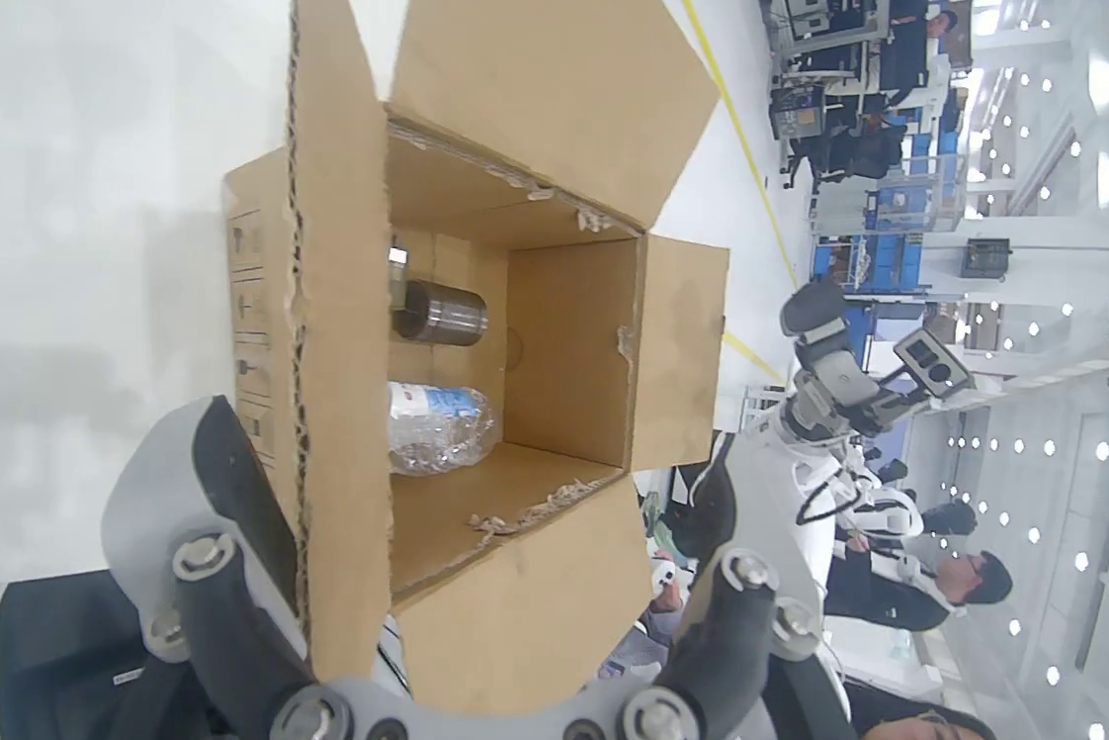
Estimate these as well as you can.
### The cylinder at pixel [440, 316]: how wide?
A) 8.8 centimeters B) 4.9 centimeters
B) 4.9 centimeters

### Can u tell how long the cylinder at pixel [440, 316] is
A) 4.1 centimeters B) 8.1 centimeters
B) 8.1 centimeters

